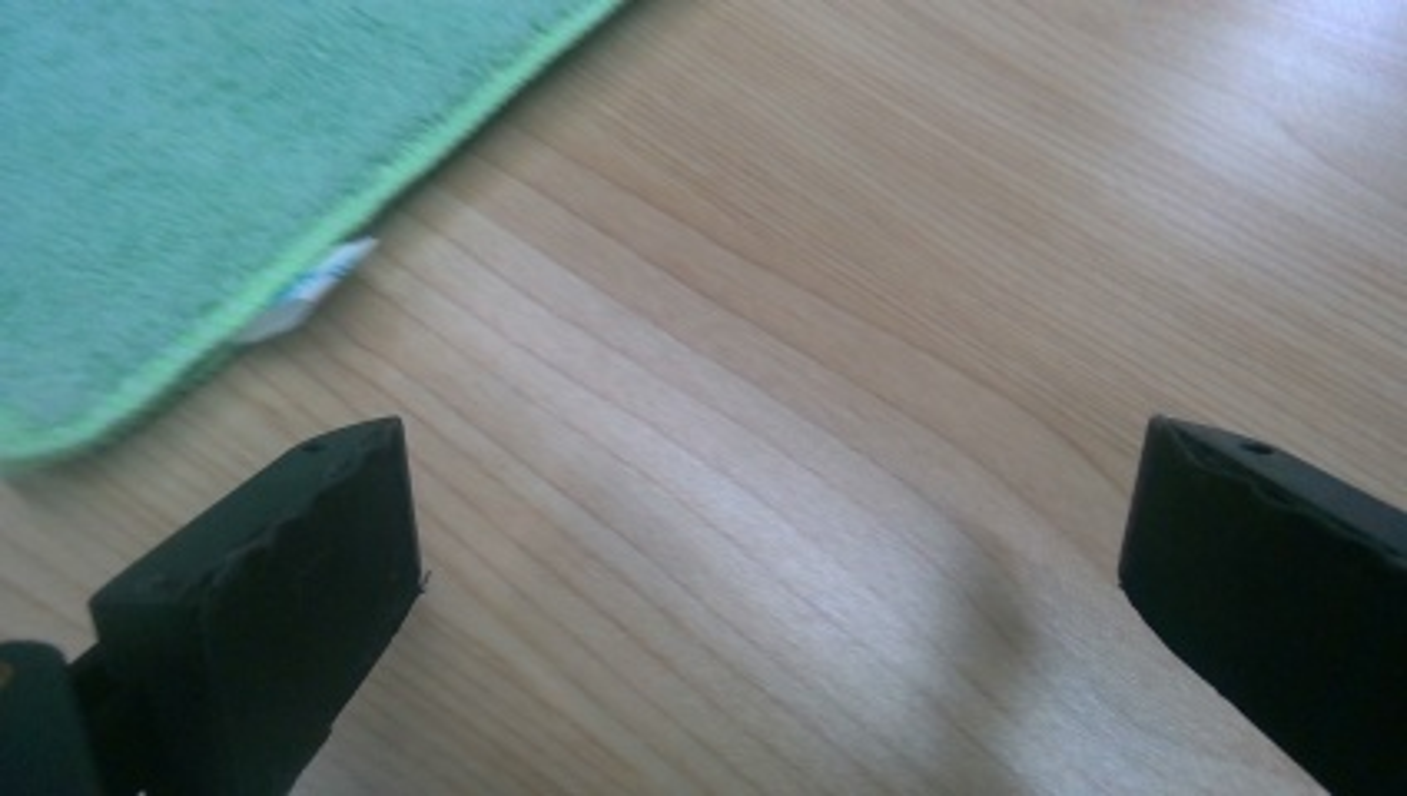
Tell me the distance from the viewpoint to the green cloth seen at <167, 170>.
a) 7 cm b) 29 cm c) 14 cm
c)
